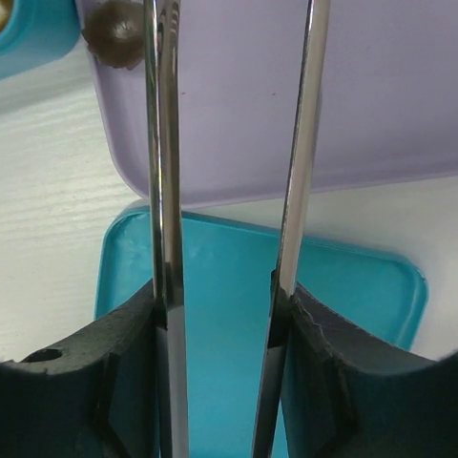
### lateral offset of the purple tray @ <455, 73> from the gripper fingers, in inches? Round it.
4 inches to the right

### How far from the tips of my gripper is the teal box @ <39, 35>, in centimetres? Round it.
12 centimetres

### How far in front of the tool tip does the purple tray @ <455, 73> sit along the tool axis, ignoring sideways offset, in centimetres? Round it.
10 centimetres

